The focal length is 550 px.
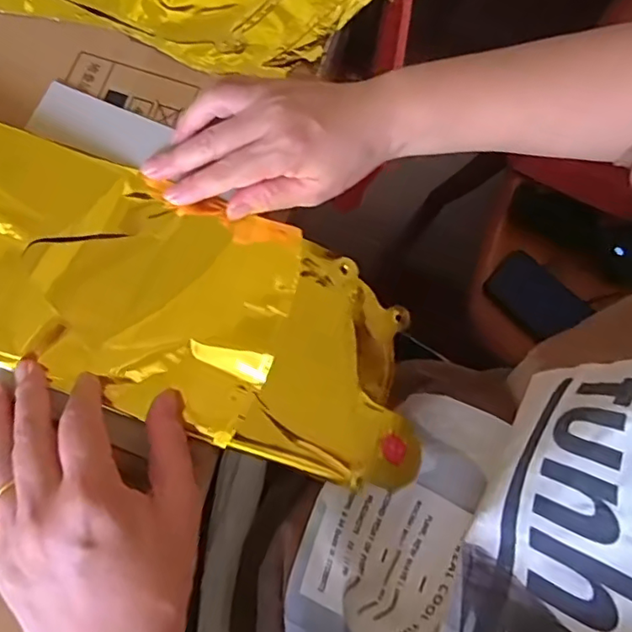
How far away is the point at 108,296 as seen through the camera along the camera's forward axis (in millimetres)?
312

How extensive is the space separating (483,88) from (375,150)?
77 mm

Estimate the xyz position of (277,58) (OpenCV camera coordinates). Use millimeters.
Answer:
(-28, -189, 374)

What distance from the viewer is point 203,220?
337 mm

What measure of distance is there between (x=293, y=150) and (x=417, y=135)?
0.286 feet

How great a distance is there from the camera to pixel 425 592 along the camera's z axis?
1.080 feet

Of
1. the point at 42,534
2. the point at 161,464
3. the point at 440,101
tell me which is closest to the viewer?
the point at 42,534

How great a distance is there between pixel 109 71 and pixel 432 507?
34.1 centimetres

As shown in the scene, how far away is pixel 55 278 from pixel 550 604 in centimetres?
26.9

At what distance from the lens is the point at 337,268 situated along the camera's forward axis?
0.35 m

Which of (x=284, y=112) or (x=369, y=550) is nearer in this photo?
(x=284, y=112)

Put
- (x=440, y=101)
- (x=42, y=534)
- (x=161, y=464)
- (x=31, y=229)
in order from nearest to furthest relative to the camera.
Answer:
(x=42, y=534) < (x=161, y=464) < (x=31, y=229) < (x=440, y=101)

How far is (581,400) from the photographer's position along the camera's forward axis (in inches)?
10.29

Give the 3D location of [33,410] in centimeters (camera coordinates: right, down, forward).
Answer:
(-14.0, 4.5, 26.5)

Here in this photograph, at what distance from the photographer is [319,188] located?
13.04 inches

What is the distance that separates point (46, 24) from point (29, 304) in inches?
8.13

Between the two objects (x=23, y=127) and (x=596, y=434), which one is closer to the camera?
(x=596, y=434)

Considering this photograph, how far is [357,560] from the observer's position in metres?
0.36

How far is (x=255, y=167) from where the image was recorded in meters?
0.31

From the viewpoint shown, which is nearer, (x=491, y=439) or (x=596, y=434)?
(x=596, y=434)

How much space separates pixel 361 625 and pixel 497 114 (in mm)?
298

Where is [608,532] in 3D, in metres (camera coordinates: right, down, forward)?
(0.099, 0.071, 0.232)

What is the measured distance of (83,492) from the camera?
235mm
